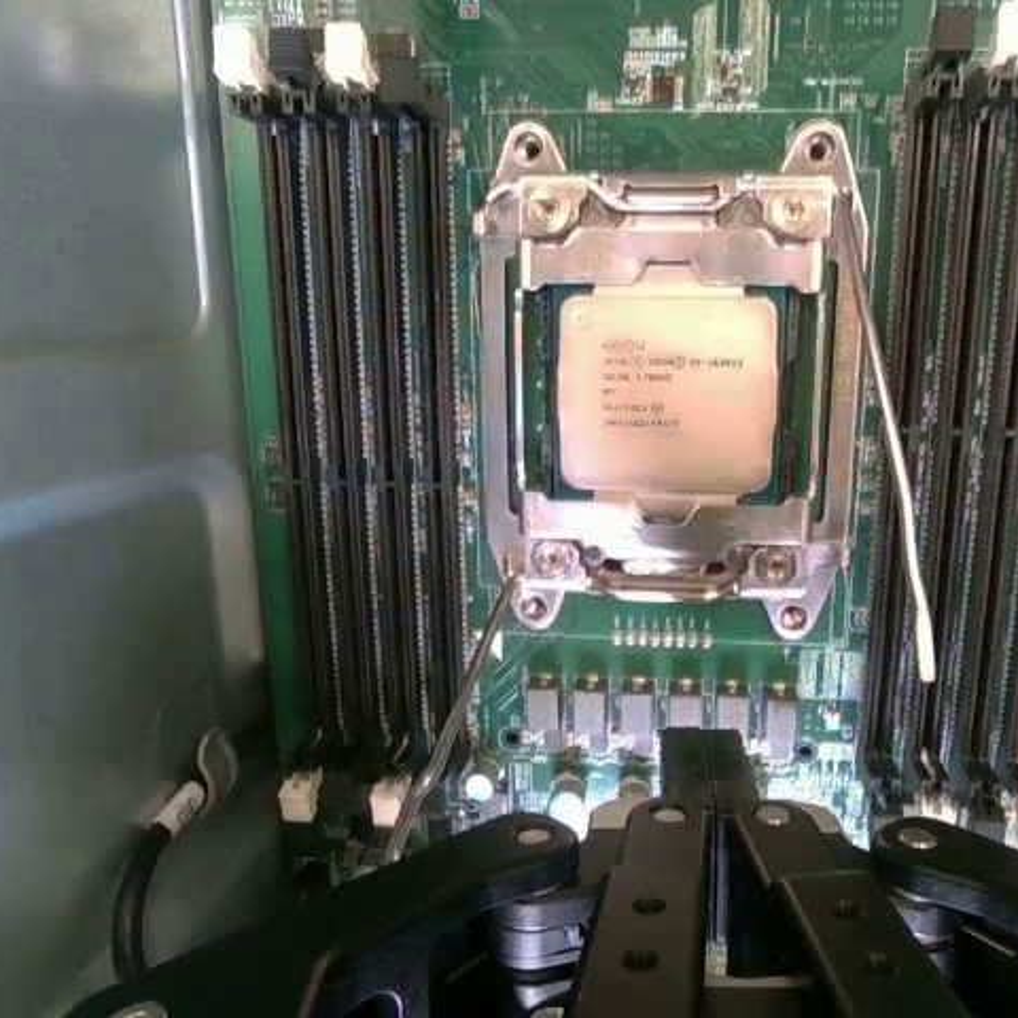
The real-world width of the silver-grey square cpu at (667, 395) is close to 43 mm.
